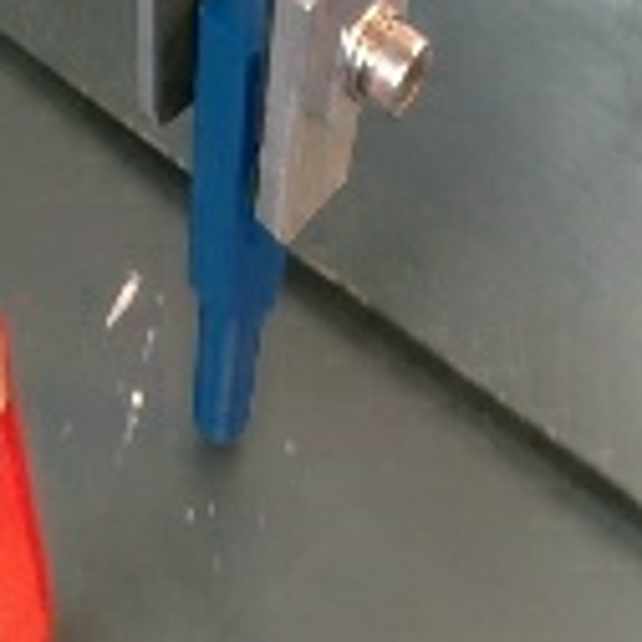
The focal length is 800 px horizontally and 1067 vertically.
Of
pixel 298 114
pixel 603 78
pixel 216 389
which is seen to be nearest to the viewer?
pixel 298 114

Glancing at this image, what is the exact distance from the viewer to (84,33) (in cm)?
26.7

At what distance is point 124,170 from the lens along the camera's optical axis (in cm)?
26.3

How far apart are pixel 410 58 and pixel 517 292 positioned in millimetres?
116

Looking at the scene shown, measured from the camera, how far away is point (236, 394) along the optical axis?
0.671ft

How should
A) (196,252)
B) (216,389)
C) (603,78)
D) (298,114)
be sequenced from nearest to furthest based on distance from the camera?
1. (298,114)
2. (196,252)
3. (216,389)
4. (603,78)

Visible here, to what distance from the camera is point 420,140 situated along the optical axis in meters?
0.23

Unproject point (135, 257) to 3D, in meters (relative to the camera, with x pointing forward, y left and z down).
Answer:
(0.246, 0.059, -0.015)

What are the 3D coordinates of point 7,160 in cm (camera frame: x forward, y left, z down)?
(25.7, 10.6, -4.1)

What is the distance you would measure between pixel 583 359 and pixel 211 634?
0.365ft

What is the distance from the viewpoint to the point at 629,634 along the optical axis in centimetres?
21.2

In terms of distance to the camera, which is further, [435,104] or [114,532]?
[435,104]

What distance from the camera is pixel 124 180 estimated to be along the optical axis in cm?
26.1

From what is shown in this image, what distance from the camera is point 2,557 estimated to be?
11.4 centimetres

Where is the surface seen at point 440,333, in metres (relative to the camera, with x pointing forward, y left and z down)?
(0.234, -0.033, 0.003)

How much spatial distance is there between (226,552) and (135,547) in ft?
0.08

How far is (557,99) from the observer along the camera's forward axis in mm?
225

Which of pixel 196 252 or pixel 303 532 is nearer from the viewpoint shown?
pixel 196 252

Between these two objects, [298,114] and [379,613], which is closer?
[298,114]

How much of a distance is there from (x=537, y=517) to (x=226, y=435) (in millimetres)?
85

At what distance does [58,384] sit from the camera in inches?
8.63

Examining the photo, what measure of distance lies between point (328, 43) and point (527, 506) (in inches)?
5.37
